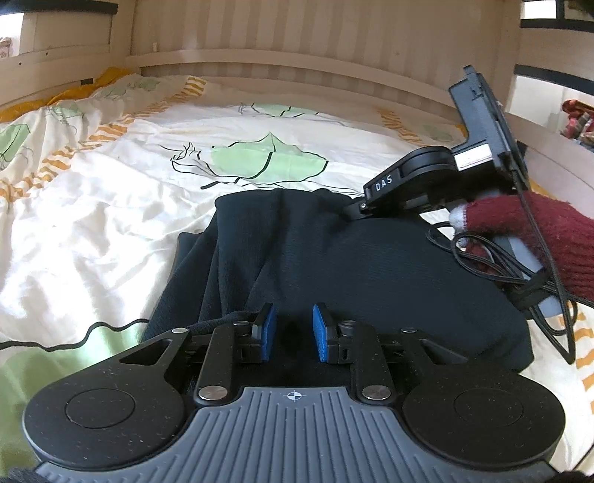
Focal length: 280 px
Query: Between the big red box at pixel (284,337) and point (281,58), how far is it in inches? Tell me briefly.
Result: I can't spot any big red box.
Query: Ranking point (274,269) and the bedspread at pixel (111,208) by distance from the camera, which comes out farther? Tell me briefly.
Result: The bedspread at pixel (111,208) is the farther one.
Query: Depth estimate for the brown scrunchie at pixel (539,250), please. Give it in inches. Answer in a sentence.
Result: I'd need a view that shows the brown scrunchie, and this one doesn't.
